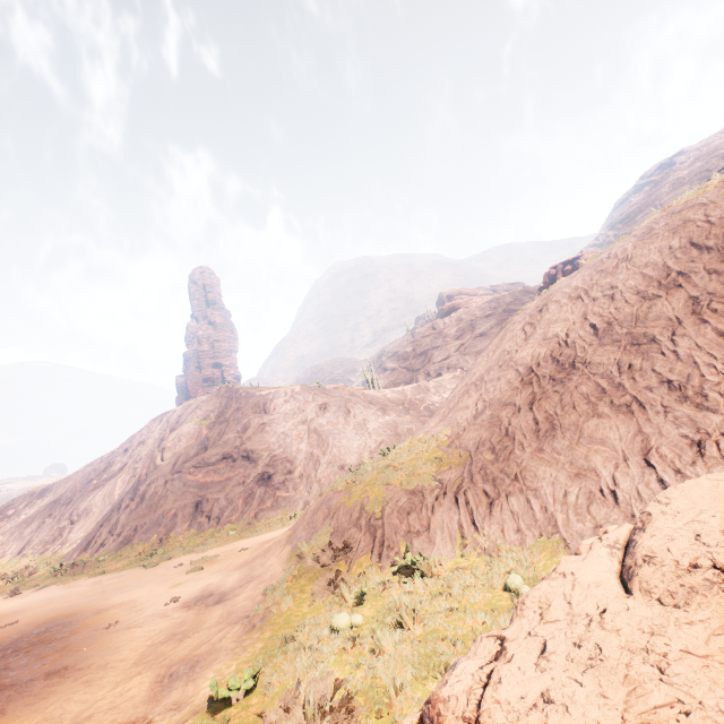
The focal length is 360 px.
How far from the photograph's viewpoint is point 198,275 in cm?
6912

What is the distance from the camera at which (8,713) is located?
21.7 feet

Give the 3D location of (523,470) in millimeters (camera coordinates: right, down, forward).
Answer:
(4060, 2721, 9117)

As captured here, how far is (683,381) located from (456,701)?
8.85 m

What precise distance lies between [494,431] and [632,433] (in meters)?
3.54

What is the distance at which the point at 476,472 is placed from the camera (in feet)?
32.2

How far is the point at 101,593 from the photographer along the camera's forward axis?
47.2ft

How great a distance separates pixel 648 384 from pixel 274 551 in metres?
12.6

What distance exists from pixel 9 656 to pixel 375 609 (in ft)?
34.2

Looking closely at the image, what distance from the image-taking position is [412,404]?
35469 millimetres

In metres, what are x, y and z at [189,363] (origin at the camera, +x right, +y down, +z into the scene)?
(-30.20, 0.30, 63.38)

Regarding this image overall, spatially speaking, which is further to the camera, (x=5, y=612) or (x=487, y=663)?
(x=5, y=612)

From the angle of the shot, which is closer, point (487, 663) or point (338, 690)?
point (487, 663)

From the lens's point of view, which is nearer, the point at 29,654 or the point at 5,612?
the point at 29,654

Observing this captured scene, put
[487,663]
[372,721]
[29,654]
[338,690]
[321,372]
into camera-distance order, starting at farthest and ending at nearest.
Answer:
1. [321,372]
2. [29,654]
3. [338,690]
4. [372,721]
5. [487,663]

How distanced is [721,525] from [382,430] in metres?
26.5

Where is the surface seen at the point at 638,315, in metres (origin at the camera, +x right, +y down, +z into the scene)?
(7.71, -1.31, 10.09)

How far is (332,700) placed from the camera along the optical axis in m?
4.42

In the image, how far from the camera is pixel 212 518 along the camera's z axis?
23.3 metres

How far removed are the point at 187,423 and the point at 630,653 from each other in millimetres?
40967

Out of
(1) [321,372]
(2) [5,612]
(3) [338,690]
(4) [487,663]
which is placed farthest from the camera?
(1) [321,372]

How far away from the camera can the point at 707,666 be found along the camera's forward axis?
1713mm

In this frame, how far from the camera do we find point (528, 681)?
2068mm
